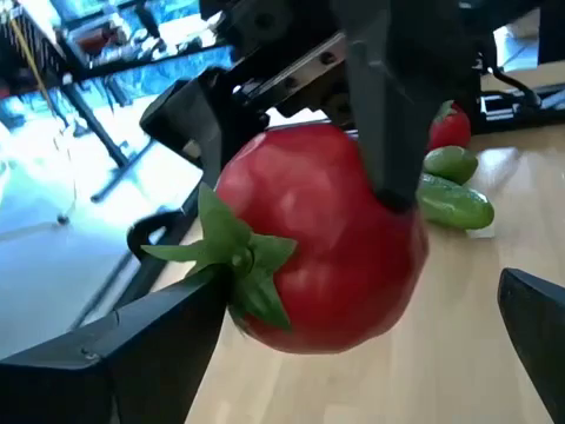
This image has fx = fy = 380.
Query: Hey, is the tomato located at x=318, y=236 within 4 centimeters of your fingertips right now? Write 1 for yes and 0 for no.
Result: 1
